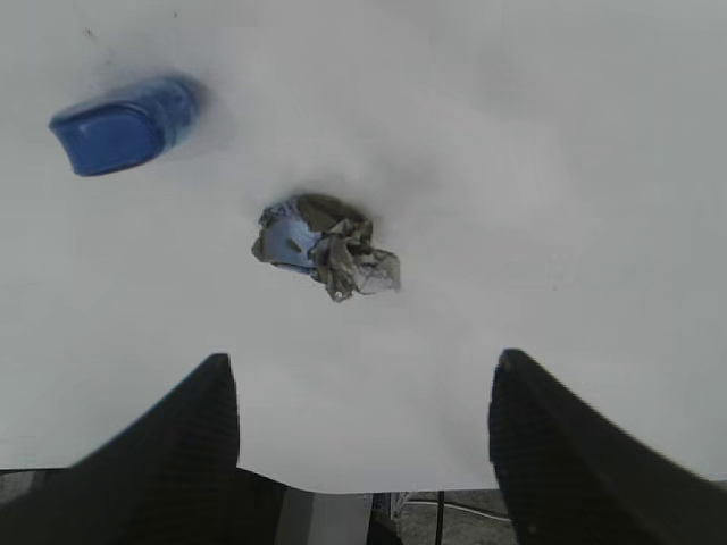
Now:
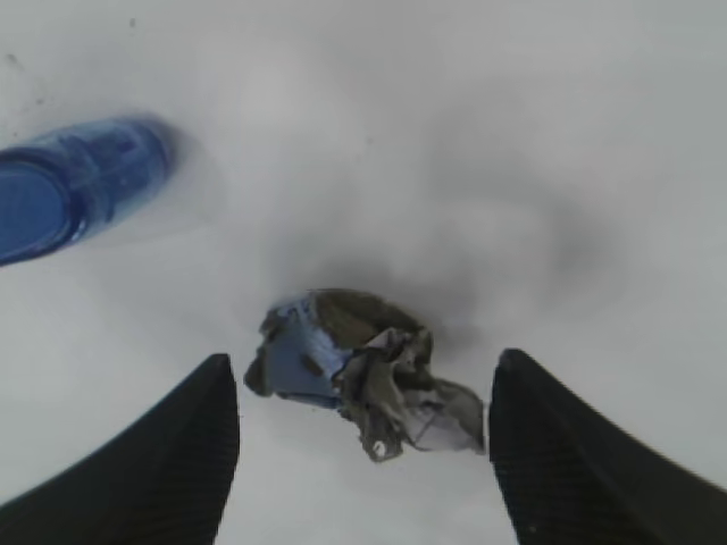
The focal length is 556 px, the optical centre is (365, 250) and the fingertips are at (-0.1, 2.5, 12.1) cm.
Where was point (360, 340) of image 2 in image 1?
[326, 227]
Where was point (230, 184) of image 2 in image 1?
[238, 124]
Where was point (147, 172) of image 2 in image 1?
[189, 115]
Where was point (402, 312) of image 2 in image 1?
[353, 209]
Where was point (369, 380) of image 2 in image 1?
[331, 254]
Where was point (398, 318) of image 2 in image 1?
[350, 213]
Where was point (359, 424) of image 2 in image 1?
[325, 281]
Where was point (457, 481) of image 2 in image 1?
[387, 314]
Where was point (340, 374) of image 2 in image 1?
[312, 249]
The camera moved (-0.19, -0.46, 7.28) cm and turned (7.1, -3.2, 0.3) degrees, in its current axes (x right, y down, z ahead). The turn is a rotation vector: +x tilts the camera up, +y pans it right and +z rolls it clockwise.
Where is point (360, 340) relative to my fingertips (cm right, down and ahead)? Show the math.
Match in image 1: (326, 227)
Lens distortion: small
With the camera's turn undone = (326, 227) rotated by (-7.1, 3.2, -0.3) degrees = (357, 296)
Disparity in y = 296 - 340 = -44 px
Pixels from centre = 296 - 250 = 46 px
Depth = (focal length * move down - pixels from centre * move ahead) / disparity = (556 * (-0.46) - 46 * 7.28) / (-44) = (-255.76 - 334.88) / (-44) = -590.64 / (-44) = 13.4 cm
Right of the camera = (x - centre x) * depth / focal length = (360 - 365) * 13.4 / 556 = -0.1 cm
Down from the camera = (y - centre y) * depth / focal length = (340 - 250) * 13.4 / 556 = 2.2 cm
Offset = (right, down, depth) - fingertips = (-0.1, 2.2, 13.4) - (-0.1, 2.5, 12.1) = (0.0, -0.3, 1.3) cm
Between the fingers? maybe
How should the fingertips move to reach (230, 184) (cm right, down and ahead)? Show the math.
Match in image 1: (238, 124)
Lens distortion: small
With the camera's turn undone = (238, 124) rotated by (-7.1, 3.2, -0.3) degrees = (272, 196)
Disparity in x = 272 - 230 = 42 px
Pixels from centre = 272 - 365 = -93 px
Depth = (focal length * move right - pixels from centre * move ahead) / disparity = (556 * (-0.19) - (-93) * 7.28) / 42 = (-105.64 - (-677.04)) / 42 = 571.4 / 42 = 13.6 cm
Right of the camera = (x - centre x) * depth / focal length = (230 - 365) * 13.6 / 556 = -3.3 cm
Down from the camera = (y - centre y) * depth / focal length = (184 - 250) * 13.6 / 556 = -1.6 cm
Offset = (right, down, depth) - fingertips = (-3.3, -1.6, 13.6) - (-0.1, 2.5, 12.1) = (-3.2, -4.1, 1.5) cm
Between the fingers? no
